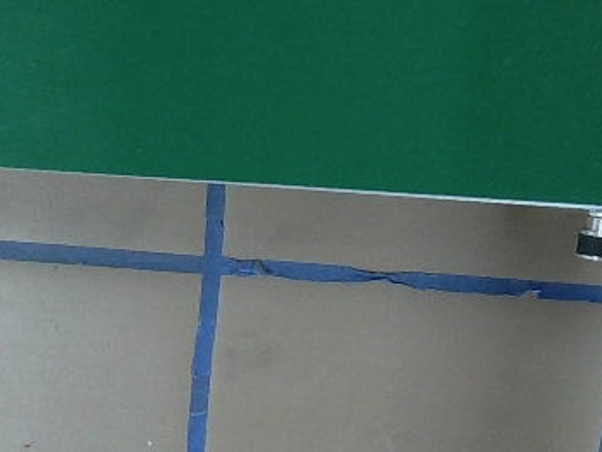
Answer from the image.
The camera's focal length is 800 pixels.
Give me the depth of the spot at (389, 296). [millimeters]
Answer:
445 mm
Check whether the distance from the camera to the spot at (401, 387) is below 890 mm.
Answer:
Yes
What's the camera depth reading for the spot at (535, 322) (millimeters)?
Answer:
457 mm
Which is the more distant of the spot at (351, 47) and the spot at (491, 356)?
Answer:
The spot at (491, 356)
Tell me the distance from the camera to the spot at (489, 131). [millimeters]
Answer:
365 mm
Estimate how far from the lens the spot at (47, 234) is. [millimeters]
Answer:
419 mm
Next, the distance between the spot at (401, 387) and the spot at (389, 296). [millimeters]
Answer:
54 mm
